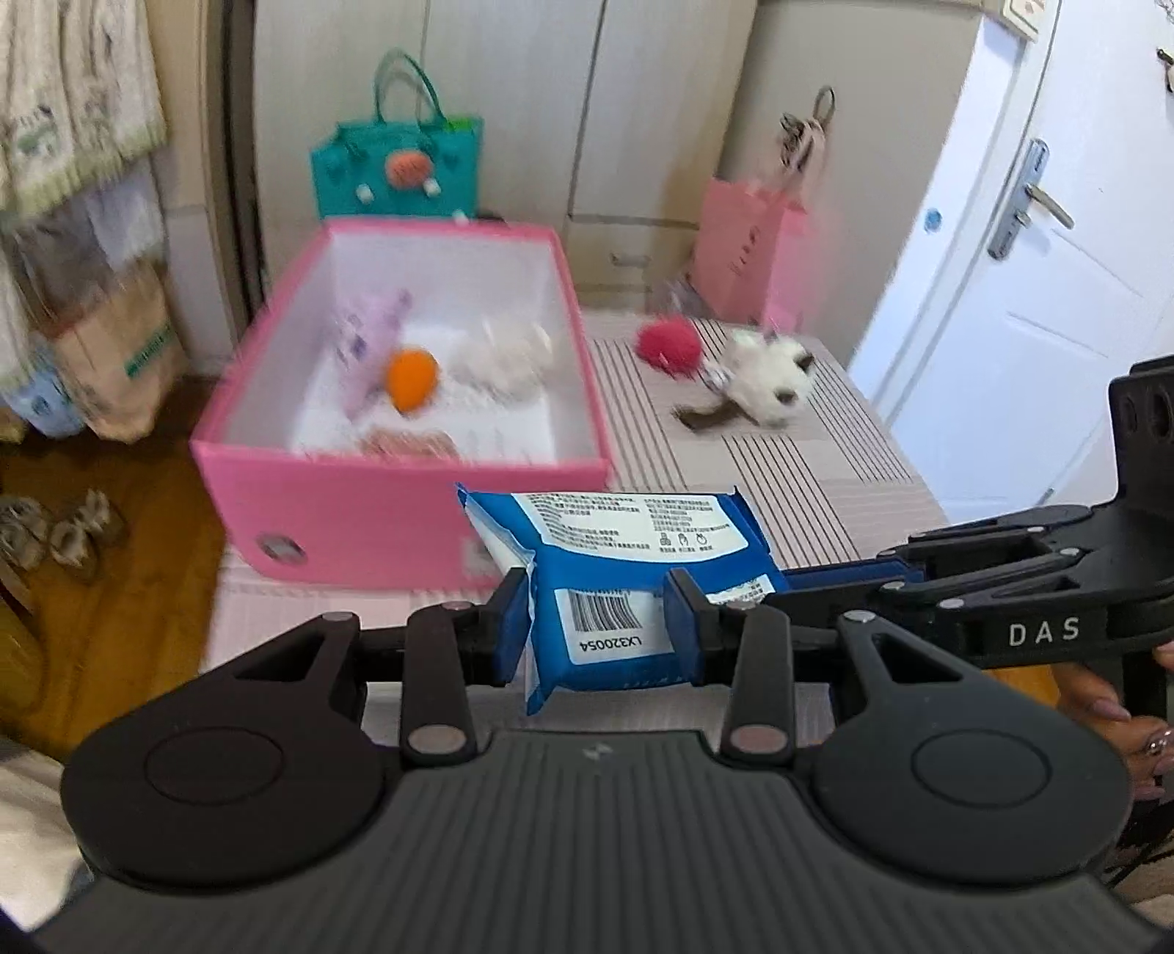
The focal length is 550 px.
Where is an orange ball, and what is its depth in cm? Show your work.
Location: (413, 372)
Edges: (412, 348), (412, 411)
Size in the image = 411 − 348 = 63 px
True size ≈ 4.8 cm
Depth = focal length × true size / size in the image = 550 × 4.8 / 63 = 41.9 cm
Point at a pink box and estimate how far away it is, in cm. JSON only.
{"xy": [307, 511], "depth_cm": 24.2}
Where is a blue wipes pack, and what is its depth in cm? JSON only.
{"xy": [596, 558], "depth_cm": 16.8}
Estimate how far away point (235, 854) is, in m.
0.034
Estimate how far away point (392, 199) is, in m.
0.859
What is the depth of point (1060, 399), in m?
0.909
